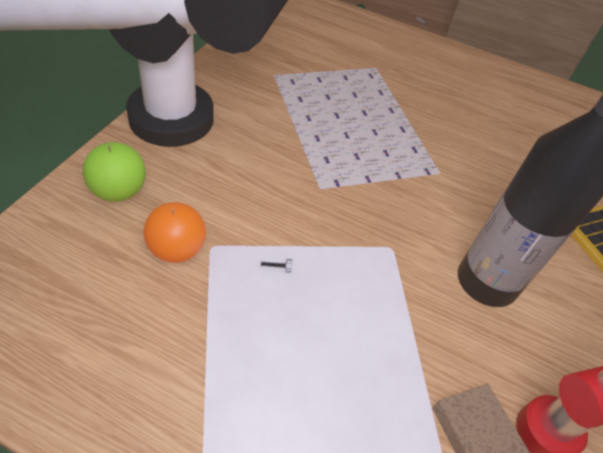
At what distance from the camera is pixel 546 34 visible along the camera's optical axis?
1.66 meters

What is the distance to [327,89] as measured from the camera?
0.97m

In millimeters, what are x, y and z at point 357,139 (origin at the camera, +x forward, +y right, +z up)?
(891, 96, 148)

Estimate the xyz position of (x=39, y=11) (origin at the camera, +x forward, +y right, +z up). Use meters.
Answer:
(0.662, -0.336, 0.276)

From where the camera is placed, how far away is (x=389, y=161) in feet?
2.84

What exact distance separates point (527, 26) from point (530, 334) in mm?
1317

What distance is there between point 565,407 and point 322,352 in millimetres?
262

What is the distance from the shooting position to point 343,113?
932mm

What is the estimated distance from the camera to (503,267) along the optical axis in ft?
2.12

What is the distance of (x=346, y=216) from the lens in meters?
0.78

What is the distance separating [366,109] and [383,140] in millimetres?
85

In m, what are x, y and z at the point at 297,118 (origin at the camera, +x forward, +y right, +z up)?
(0.908, -0.007, 0.189)

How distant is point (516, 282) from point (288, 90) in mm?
527

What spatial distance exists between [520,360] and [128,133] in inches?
26.16

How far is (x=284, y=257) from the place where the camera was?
71.4cm

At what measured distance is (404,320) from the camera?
0.67 metres

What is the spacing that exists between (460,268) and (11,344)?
57.6 cm

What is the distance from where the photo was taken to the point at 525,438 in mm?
582
